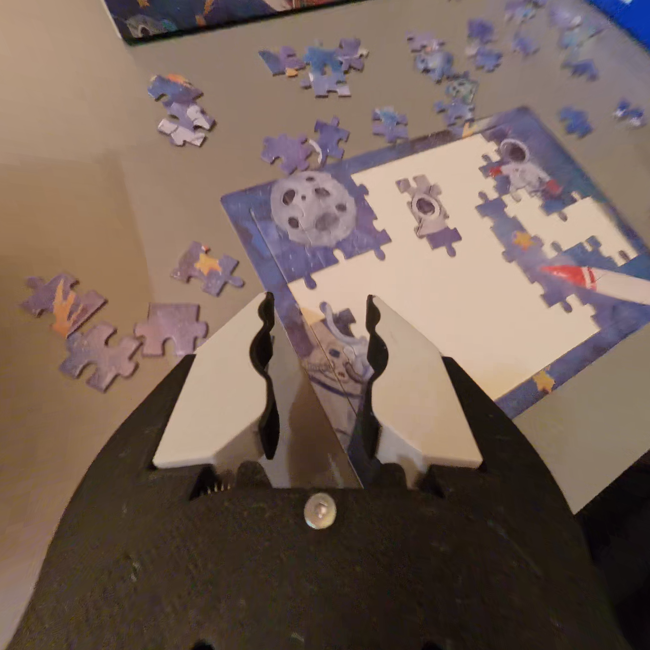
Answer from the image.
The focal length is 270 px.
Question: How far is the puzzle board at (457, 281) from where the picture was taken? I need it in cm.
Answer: The depth is 19.3 centimetres.

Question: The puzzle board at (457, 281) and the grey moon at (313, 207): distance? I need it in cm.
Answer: Roughly 11.5 centimetres.

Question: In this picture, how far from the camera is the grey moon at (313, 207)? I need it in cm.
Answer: Depth: 19.4 centimetres.

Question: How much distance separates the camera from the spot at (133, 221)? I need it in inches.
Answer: The spot at (133, 221) sits about 6.7 inches away.

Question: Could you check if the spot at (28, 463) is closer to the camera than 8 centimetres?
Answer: No

